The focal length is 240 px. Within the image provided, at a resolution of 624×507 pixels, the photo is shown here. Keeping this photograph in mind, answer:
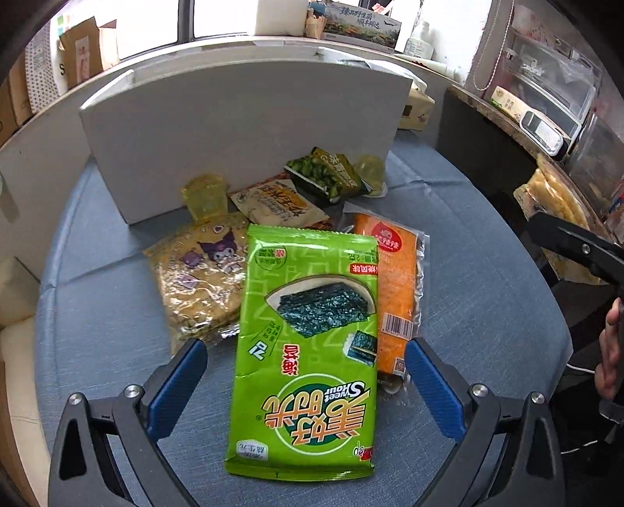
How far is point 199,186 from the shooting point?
0.168 meters

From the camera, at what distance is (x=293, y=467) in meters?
0.084

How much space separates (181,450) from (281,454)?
0.206 ft

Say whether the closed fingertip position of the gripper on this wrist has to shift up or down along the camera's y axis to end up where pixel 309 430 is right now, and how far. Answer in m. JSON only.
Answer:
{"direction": "down", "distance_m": 0.039}

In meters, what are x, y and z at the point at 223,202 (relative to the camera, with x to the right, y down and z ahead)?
(-0.066, -0.054, 0.175)

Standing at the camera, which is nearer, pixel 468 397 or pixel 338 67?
pixel 468 397

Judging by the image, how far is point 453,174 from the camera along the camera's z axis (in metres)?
0.295

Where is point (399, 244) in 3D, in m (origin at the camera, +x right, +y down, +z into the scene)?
(0.071, -0.020, 0.177)

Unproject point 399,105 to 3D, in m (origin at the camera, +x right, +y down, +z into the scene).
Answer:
(0.093, -0.167, 0.187)

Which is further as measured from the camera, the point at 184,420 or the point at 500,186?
the point at 500,186

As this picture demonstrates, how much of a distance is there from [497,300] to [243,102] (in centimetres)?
27.8

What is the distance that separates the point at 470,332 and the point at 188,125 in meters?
0.267

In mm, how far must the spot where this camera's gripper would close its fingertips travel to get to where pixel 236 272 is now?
56

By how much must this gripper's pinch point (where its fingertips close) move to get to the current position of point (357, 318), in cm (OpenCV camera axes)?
(2.5, -1.1, -1.4)

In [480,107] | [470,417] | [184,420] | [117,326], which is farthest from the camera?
[480,107]

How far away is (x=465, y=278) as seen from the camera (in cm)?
18.6

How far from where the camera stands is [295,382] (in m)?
0.104

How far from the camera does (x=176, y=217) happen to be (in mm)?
183

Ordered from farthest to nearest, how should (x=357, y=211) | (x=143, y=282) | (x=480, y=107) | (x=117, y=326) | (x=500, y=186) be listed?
(x=500, y=186)
(x=480, y=107)
(x=357, y=211)
(x=143, y=282)
(x=117, y=326)

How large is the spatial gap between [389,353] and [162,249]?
16.5cm

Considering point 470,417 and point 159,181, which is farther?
point 159,181

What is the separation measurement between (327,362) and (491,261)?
0.221m

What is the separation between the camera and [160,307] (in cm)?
14.0

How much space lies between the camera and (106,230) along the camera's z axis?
0.167m

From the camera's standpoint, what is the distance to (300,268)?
0.127 metres

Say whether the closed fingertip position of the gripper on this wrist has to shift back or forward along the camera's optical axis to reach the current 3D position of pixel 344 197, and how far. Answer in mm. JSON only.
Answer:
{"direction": "forward", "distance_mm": 67}

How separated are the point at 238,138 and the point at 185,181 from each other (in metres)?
0.056
